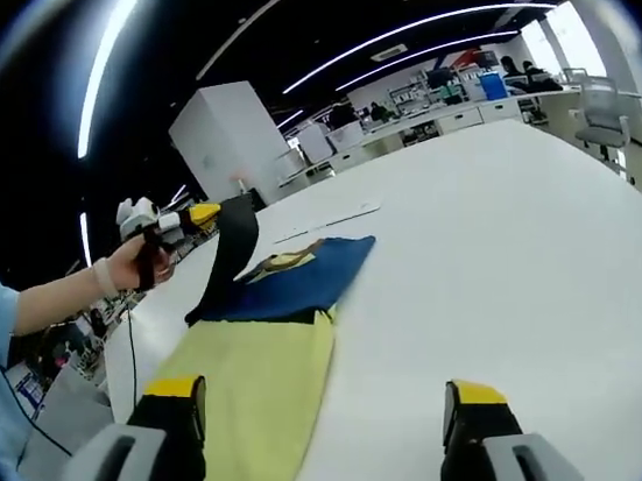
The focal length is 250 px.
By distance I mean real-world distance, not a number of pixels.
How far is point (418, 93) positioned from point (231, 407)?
6654 millimetres

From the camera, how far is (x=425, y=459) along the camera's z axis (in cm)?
8.2

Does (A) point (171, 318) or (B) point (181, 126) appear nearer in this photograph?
(A) point (171, 318)

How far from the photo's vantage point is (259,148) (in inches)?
117.62

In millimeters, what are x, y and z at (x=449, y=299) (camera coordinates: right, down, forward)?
(106, 47, 179)

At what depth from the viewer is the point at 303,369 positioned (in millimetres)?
191

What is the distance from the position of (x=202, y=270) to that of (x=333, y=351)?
79.9 centimetres

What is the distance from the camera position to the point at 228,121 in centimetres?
268.2

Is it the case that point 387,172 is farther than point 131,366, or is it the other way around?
point 387,172

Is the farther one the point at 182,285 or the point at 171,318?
the point at 182,285

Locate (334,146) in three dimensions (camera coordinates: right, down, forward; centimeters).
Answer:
(14.2, -97.3, 239.5)

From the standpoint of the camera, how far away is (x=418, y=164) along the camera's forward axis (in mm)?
592

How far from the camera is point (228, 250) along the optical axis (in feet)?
1.135

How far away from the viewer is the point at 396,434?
0.105 metres

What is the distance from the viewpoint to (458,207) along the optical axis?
11.81 inches

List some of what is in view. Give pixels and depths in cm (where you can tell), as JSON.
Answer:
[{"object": "template", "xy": [255, 405], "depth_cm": 17.4}, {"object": "tabletop", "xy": [541, 237]}, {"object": "garment", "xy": [290, 281], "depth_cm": 35.3}]

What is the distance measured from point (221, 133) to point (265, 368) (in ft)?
10.076

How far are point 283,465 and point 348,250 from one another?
0.912ft
